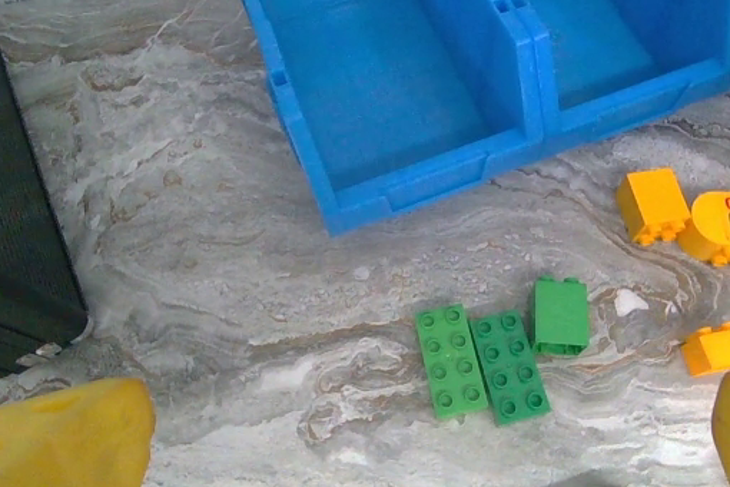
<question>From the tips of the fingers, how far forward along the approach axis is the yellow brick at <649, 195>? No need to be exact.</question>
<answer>Around 27 cm to go.</answer>
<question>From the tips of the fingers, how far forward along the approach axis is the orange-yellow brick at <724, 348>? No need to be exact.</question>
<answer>Around 19 cm to go.</answer>
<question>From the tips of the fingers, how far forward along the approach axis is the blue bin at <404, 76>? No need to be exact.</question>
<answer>Around 39 cm to go.</answer>
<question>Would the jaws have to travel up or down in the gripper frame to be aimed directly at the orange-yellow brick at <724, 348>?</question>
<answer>The gripper should go down.</answer>
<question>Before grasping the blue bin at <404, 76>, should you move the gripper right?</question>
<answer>No</answer>
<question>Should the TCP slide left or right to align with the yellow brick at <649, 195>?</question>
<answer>Right, no doubt.</answer>
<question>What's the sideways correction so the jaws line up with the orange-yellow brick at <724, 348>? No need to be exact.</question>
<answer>From here, 17 cm to the right.</answer>
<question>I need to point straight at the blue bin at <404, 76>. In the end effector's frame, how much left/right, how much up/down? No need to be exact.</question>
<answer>You'd move 2 cm to the left and 4 cm down.</answer>
